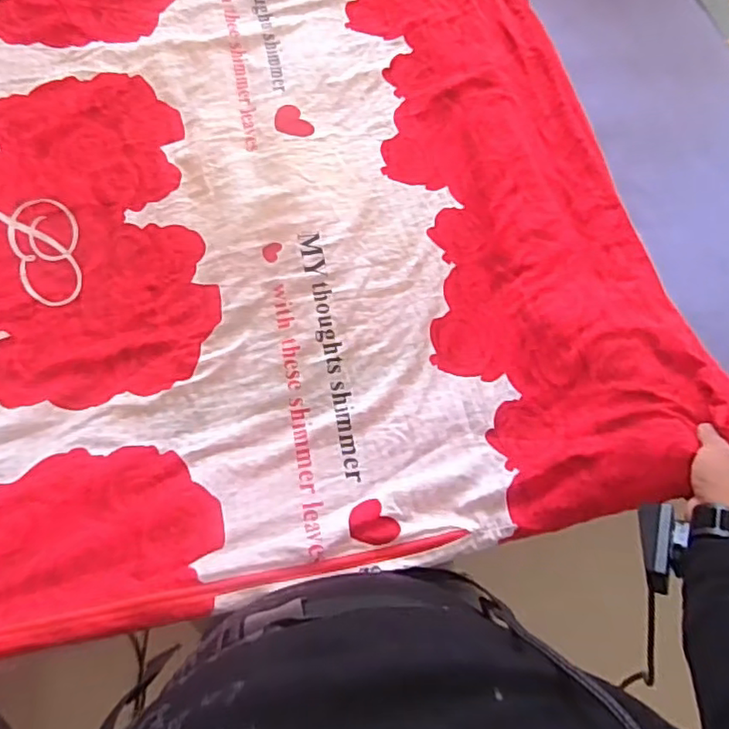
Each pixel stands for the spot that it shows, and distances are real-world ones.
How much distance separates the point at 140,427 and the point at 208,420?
83mm

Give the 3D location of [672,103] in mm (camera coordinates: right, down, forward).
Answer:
(517, -443, 961)

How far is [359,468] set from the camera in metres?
0.79

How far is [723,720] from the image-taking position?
1.520 ft

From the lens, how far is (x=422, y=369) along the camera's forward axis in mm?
823

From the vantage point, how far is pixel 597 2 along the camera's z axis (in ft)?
3.32

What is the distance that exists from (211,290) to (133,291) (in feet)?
0.35

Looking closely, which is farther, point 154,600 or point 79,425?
point 79,425

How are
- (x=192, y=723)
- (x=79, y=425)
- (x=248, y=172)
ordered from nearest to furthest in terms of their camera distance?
1. (x=192, y=723)
2. (x=79, y=425)
3. (x=248, y=172)

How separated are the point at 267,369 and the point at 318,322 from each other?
0.302 ft

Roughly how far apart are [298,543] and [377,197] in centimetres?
46.7

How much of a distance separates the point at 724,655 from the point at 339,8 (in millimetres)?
961

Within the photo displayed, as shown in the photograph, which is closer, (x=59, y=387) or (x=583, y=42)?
(x=59, y=387)

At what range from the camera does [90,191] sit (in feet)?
2.71

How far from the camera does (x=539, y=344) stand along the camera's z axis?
0.77 meters

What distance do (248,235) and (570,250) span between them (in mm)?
437

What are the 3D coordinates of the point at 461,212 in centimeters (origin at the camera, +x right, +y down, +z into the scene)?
(14.0, -22.5, 84.9)

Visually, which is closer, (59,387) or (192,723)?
(192,723)

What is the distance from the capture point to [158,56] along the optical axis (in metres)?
0.87

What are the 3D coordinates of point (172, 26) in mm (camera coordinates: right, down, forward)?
(-322, -565, 891)

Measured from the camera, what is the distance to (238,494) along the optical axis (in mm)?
755

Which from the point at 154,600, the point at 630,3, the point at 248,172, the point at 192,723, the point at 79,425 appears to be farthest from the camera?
the point at 630,3

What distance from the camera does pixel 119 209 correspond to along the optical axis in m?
0.82
